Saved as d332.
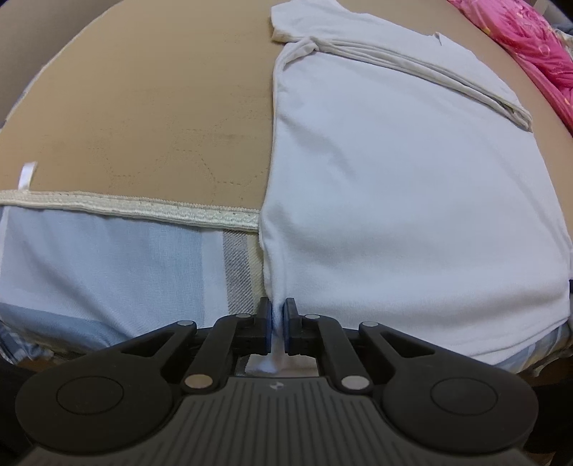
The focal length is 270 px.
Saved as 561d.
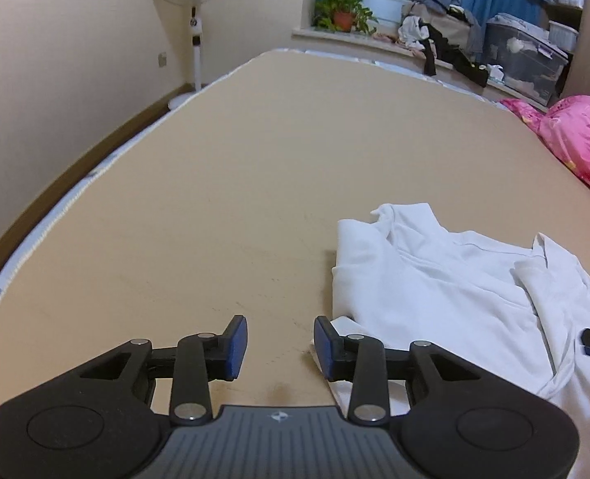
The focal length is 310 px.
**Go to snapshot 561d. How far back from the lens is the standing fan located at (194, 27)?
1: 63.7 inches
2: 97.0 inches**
1

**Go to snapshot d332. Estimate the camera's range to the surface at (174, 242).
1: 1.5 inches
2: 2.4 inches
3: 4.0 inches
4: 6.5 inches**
4

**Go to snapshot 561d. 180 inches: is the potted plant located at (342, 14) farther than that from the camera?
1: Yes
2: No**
2

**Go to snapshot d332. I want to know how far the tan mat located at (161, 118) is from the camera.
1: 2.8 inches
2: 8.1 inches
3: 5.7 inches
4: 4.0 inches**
2

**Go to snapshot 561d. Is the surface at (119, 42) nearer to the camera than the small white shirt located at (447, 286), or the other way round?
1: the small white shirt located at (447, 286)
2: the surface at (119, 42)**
1

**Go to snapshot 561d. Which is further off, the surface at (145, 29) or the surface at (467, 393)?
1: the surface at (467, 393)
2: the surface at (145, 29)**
2

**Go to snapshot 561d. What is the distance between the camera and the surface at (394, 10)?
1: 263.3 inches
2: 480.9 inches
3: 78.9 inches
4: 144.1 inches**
3

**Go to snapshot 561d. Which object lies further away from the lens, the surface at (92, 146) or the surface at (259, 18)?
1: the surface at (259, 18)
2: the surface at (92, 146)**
1

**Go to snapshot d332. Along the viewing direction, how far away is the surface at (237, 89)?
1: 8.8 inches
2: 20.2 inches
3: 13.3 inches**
1

